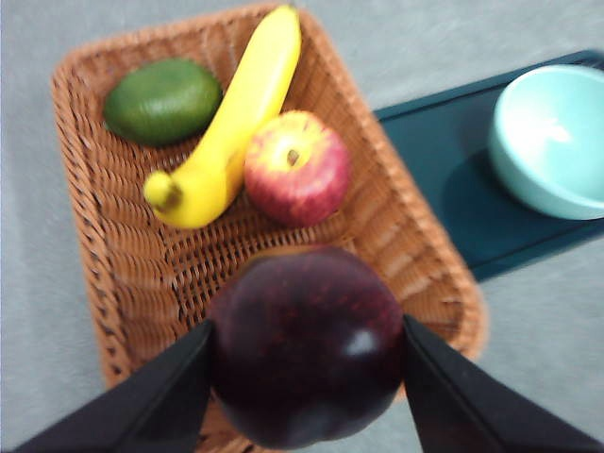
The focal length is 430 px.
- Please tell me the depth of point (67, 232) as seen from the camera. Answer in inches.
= 12.4
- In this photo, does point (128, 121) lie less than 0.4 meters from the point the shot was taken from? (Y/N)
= Y
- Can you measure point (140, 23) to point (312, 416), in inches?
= 16.7
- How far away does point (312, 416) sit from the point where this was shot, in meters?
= 0.102
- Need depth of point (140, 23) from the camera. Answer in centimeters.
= 41.1
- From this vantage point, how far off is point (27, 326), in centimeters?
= 28.4
